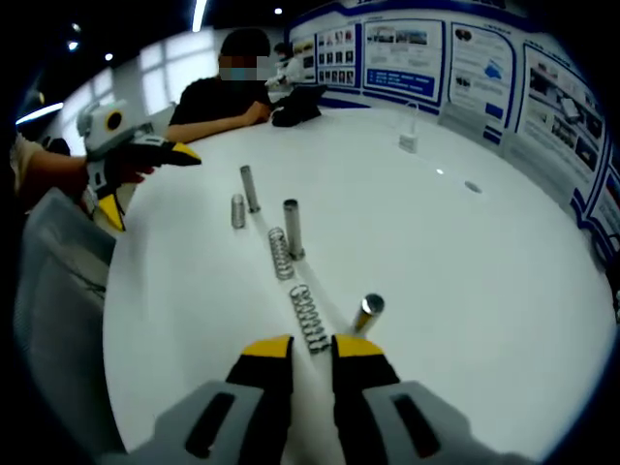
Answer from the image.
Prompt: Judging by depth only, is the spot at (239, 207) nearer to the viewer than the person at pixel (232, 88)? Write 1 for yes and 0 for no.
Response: 1

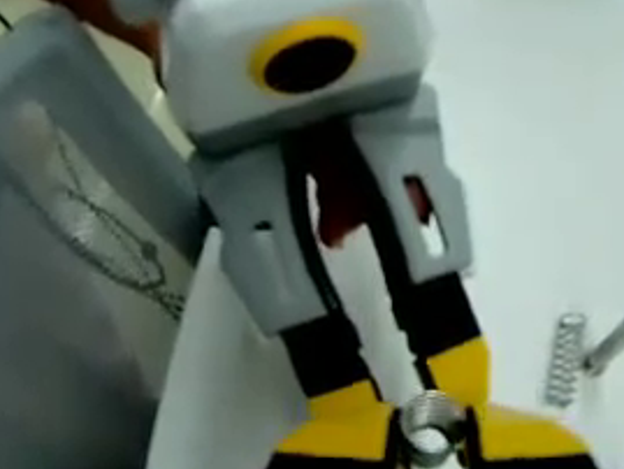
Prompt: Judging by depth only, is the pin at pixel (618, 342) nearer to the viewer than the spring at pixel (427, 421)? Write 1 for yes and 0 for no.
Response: 0

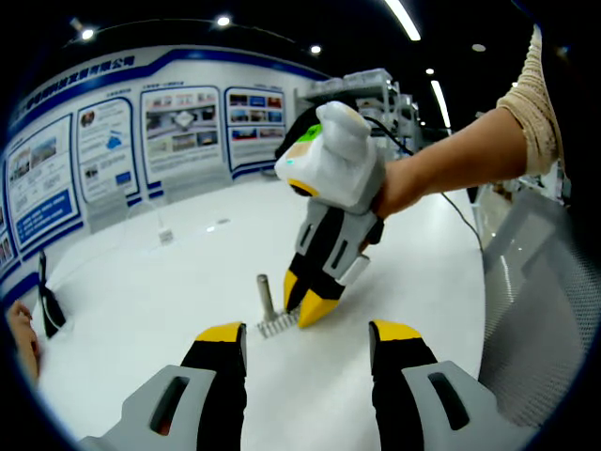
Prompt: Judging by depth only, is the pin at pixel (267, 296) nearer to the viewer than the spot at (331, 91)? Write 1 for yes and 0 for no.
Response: 1

